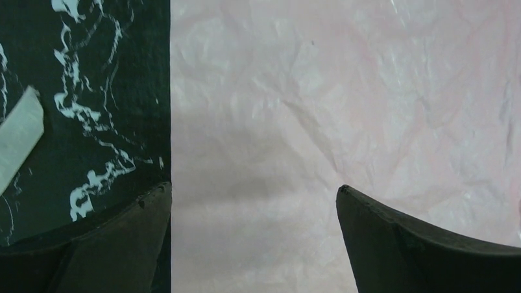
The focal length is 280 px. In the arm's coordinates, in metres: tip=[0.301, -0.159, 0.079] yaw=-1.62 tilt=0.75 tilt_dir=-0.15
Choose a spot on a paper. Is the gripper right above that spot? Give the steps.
Paper: pixel (12, 141)
Going straight down, the gripper lands at: (246, 170)
Offset right in the image ~ -0.161 m
Offset up in the image ~ 0.021 m
Image right, in the arm's axes = (cos(yaw), sin(yaw)) = (cos(-1.62), sin(-1.62)) = (-0.049, -0.999)
Image up, in the arm's axes = (-sin(yaw), cos(yaw)) = (0.999, -0.049)
Move = offset right * image right + offset up * image up = -0.161 * (-0.049, -0.999) + 0.021 * (0.999, -0.049) = (0.029, 0.160) m
Target = tip + move = (0.301, -0.159) + (0.029, 0.160) = (0.330, 0.001) m
Distance to move = sqrt(0.029**2 + 0.160**2) = 0.163 m
Lined up (within 0.02 m)? 0.163 >= 0.02, so no
